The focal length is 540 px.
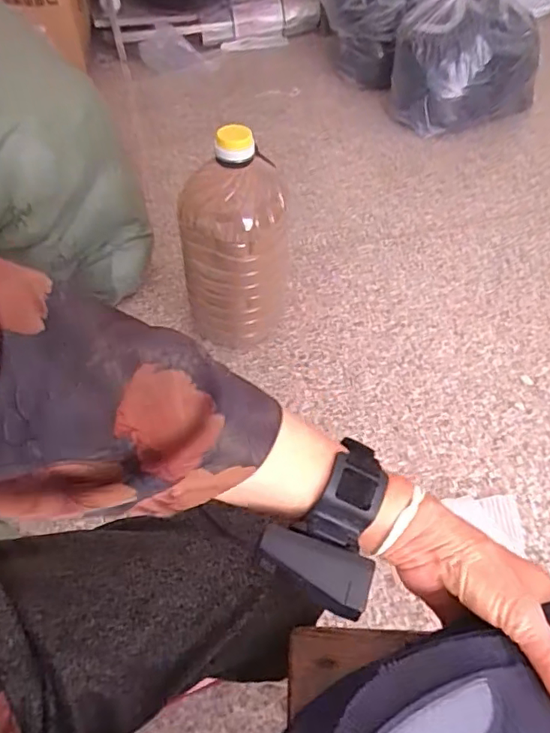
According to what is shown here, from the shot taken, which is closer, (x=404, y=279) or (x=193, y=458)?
(x=193, y=458)

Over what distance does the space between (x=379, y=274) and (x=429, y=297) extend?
0.115 m

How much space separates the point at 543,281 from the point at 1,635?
3.697 feet

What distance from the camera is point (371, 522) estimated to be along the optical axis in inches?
12.82

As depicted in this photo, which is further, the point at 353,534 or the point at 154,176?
the point at 154,176

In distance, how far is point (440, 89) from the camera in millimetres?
1290

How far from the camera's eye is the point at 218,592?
390 millimetres

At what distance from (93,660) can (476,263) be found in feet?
3.445

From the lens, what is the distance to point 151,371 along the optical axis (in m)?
0.294

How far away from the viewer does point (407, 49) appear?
4.136 feet

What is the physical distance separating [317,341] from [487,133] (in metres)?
0.777

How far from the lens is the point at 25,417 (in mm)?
230

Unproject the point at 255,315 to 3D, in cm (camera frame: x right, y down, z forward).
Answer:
(-3.6, -9.4, 98.5)

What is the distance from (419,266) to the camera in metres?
1.148

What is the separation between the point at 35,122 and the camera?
79.1cm

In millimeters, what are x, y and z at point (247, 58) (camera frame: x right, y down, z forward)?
(-75, -847, 1484)

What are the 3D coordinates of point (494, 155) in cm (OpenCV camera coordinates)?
(54.0, -51.9, 133.8)

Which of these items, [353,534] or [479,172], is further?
[479,172]

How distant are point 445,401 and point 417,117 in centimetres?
76.1

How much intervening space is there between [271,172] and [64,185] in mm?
341

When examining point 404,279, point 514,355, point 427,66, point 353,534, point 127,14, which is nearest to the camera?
point 353,534

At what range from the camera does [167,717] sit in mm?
702

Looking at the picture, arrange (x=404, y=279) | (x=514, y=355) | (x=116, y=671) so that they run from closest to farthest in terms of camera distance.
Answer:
1. (x=116, y=671)
2. (x=514, y=355)
3. (x=404, y=279)
